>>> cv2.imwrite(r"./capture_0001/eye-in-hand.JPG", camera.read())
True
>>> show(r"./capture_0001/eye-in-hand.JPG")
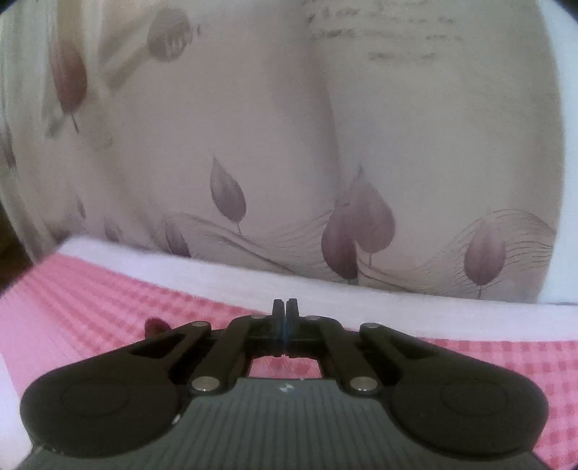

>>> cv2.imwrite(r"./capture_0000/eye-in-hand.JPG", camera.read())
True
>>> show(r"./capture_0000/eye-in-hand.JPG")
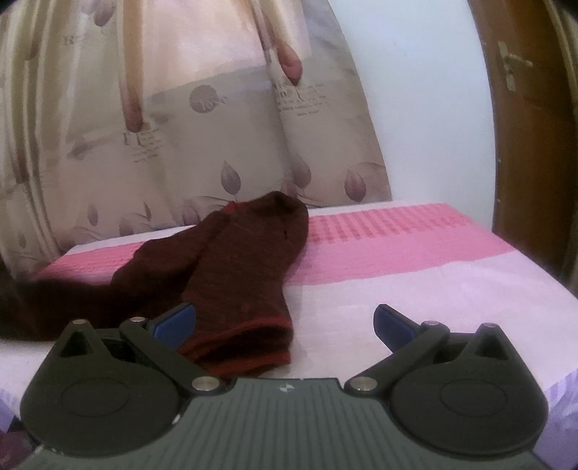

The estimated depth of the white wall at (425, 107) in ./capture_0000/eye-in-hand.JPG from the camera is 595 millimetres.
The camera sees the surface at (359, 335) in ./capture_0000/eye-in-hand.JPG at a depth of 255 millimetres.
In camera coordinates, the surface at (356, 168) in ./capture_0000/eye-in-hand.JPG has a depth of 660 millimetres.
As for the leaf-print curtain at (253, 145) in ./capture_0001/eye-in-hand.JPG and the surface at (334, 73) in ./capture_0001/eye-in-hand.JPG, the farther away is the leaf-print curtain at (253, 145) in ./capture_0001/eye-in-hand.JPG.
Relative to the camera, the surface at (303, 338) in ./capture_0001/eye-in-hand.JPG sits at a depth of 89 millimetres.
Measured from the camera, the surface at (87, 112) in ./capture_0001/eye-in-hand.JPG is 306 millimetres away.
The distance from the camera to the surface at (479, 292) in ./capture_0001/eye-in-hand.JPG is 270 millimetres.
